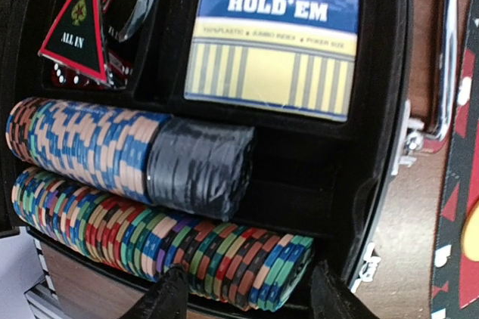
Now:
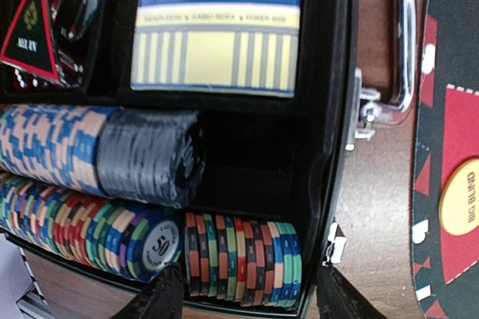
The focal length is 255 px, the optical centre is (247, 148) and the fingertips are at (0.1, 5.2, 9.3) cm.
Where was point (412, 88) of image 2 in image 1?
[449, 118]
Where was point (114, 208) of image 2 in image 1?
[154, 214]
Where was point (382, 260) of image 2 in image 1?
[404, 281]
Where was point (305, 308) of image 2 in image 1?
out of view
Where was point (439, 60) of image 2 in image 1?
[474, 93]
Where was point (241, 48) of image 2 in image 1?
[300, 70]
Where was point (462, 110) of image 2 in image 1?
out of view
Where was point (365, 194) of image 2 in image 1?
[397, 217]
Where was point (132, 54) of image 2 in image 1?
[187, 62]
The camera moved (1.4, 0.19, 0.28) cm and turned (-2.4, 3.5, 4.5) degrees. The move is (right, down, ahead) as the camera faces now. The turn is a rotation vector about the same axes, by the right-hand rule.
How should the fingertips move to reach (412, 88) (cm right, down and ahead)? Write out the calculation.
In image 1: (449, 118)
Lens distortion: too large to triangulate
Depth ≈ 9.8 cm
Right of the camera ≈ 7.6 cm
Down from the camera ≈ -2.8 cm
From the fingertips = (right, down, depth) - fingertips = (7.6, -2.8, 9.8) - (0.1, 5.2, 9.3) = (7.5, -8.0, 0.5) cm
Would the fingertips close on that exact spot? no
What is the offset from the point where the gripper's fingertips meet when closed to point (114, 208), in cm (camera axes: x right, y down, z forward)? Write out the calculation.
In image 1: (154, 214)
Lens distortion: too large to triangulate
Depth ≈ 10.1 cm
Right of the camera ≈ -5.9 cm
Down from the camera ≈ 2.6 cm
From the fingertips = (right, down, depth) - fingertips = (-5.9, 2.6, 10.1) - (0.1, 5.2, 9.3) = (-6.0, -2.6, 0.8) cm
Would the fingertips close on that exact spot? no
